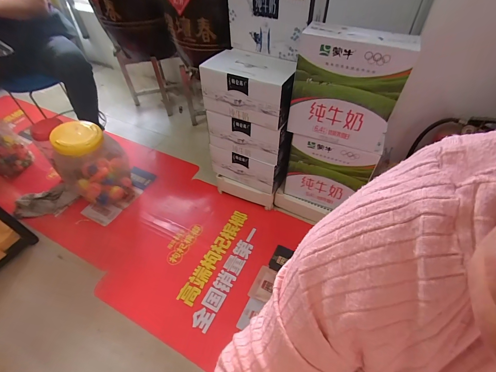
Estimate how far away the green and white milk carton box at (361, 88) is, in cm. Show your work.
Edge pixels: (361, 27), (345, 145)
True size ≈ 32.8 cm
Size in pixels = √((361 − 345)² + (145 − 27)²) = 119 px
Focal length ≈ 260 px
Distance from the camera = focal length × true size / size in pixels = 260 × 32.8 / 119 = 71.7 cm
